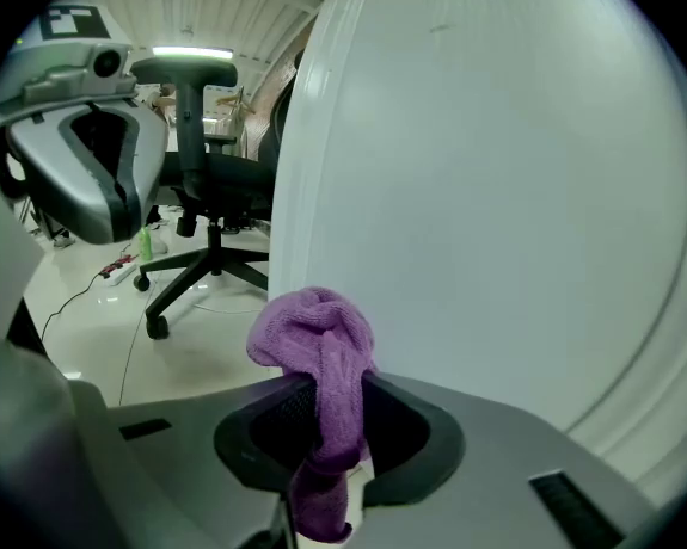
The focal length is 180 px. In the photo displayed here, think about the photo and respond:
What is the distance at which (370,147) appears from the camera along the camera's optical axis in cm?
9.4

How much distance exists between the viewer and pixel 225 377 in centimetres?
32.5

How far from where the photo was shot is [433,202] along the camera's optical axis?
7.2 cm

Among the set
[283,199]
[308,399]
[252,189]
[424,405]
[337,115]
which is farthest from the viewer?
[252,189]

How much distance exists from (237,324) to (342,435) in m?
0.528

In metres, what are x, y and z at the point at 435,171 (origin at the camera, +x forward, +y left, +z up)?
(0.068, -0.040, 0.045)

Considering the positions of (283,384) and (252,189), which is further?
(252,189)

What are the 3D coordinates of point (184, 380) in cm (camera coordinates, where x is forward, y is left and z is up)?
(28.2, 35.0, -23.0)

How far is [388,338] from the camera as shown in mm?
97

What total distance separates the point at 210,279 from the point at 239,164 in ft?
1.774

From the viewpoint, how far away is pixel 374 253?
0.328ft

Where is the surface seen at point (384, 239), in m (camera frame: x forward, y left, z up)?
(0.094, -0.021, 0.019)

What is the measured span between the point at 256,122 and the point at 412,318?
10.265ft

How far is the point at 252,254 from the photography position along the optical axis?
28.69 inches

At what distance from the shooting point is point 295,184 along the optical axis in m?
0.162

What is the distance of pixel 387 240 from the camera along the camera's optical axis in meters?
0.092

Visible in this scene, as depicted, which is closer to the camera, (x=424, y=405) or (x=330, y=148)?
(x=424, y=405)

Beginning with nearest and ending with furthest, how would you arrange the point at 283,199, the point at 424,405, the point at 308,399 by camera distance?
1. the point at 424,405
2. the point at 308,399
3. the point at 283,199

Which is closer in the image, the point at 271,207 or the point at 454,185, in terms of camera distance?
the point at 454,185

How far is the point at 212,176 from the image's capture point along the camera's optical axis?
32.4cm

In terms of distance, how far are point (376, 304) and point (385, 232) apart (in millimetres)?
41

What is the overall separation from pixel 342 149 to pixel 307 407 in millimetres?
161

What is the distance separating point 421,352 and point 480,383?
3.1 cm
